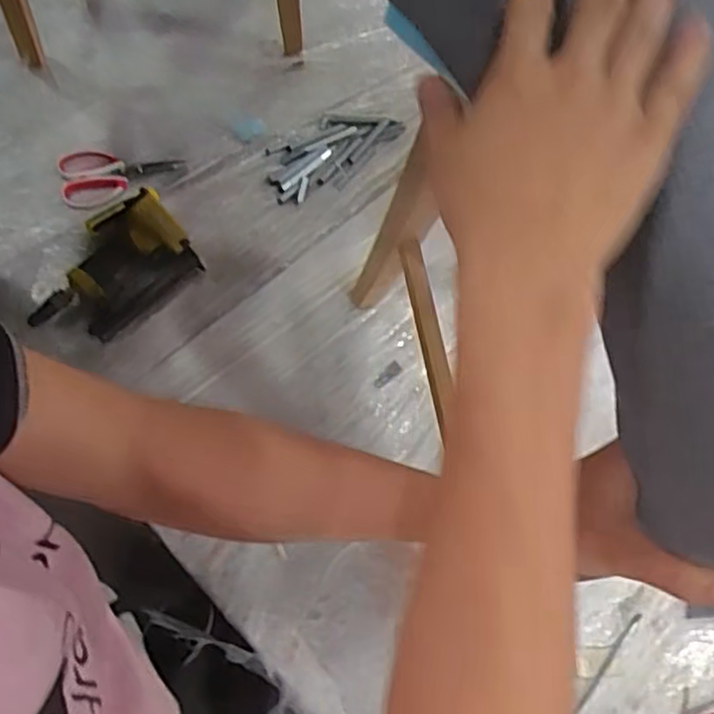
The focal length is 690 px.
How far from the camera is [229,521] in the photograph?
0.426m

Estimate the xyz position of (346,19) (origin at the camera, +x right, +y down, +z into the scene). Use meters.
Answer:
(-0.017, -0.573, 1.177)

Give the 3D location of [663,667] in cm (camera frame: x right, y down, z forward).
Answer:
(39.1, 39.6, 88.4)

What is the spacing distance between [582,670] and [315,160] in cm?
80.5

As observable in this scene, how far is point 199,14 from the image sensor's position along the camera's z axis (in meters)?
1.194

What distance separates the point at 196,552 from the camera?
86.6 cm

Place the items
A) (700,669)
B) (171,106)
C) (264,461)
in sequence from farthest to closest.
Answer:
(171,106)
(700,669)
(264,461)

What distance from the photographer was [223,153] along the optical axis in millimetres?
1062

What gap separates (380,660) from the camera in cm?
82.4

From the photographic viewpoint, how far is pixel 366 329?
1.003m

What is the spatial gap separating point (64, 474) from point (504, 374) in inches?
10.64

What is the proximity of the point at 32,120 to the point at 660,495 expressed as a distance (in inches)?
41.80

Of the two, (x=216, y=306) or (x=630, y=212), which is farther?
(x=216, y=306)

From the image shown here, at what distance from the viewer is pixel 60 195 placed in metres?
1.001

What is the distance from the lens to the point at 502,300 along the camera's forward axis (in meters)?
0.283

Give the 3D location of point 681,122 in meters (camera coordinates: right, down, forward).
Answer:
(0.142, -0.103, 0.304)

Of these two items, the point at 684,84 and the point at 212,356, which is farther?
the point at 212,356

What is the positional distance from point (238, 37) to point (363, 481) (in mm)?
988

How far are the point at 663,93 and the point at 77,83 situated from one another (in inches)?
40.18

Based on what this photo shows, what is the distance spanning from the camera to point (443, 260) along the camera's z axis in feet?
3.415

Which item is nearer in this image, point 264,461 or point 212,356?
point 264,461

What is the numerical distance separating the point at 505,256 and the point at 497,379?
0.176 feet

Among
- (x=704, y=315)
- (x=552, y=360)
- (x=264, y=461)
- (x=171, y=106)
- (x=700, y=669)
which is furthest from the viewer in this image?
(x=171, y=106)
